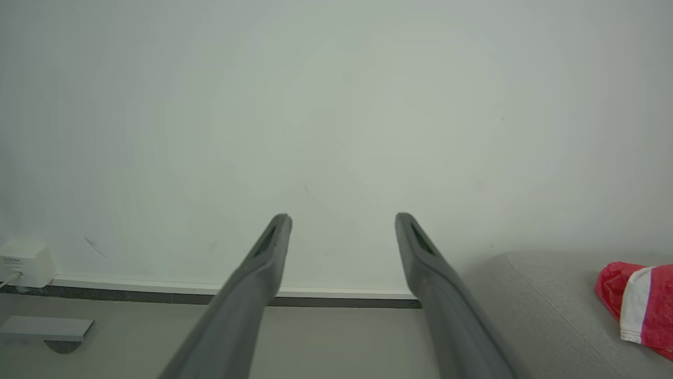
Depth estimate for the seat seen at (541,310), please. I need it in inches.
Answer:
18.0 inches
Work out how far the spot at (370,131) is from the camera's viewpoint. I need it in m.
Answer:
0.541 metres
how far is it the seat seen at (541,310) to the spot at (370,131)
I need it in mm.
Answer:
474 millimetres
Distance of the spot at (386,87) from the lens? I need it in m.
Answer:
0.503 metres
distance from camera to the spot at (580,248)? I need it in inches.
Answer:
31.5 inches
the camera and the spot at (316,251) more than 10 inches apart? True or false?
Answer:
true
